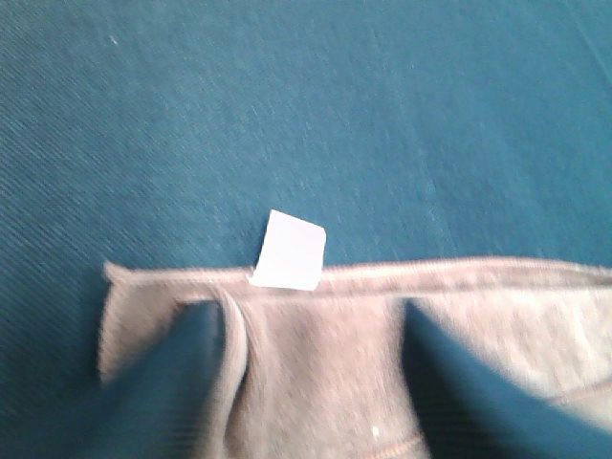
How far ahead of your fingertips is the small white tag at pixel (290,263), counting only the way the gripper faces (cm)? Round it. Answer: 9
